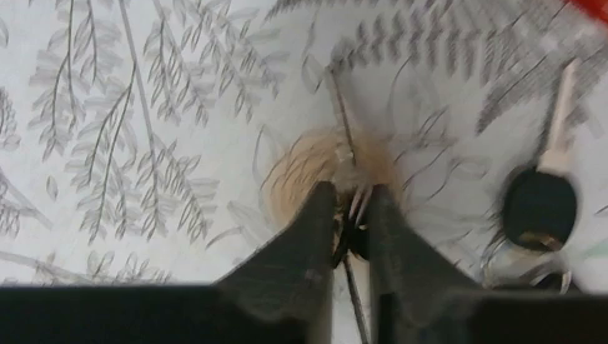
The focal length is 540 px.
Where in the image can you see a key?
(343,113)

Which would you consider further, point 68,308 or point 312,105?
point 312,105

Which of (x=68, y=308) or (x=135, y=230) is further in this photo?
(x=135, y=230)

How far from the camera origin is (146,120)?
0.159 m

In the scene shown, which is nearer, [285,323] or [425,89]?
[285,323]

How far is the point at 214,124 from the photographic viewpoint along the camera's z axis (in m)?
0.157

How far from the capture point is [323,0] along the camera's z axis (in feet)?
0.479

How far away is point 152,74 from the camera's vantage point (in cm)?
15.6

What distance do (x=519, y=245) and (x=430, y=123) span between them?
0.043 meters

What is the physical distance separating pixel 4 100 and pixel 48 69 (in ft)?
0.054

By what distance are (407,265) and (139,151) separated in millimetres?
100

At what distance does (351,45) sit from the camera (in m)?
0.148

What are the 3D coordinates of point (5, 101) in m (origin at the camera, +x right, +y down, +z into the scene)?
(-0.086, -0.021, 0.163)

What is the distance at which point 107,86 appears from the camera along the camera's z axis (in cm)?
15.8

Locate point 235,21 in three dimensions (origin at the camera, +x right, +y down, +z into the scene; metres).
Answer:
(-0.019, -0.042, 0.150)

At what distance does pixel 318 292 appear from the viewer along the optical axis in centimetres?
8.1

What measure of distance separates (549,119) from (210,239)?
105 mm

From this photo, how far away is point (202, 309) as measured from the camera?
0.114 ft
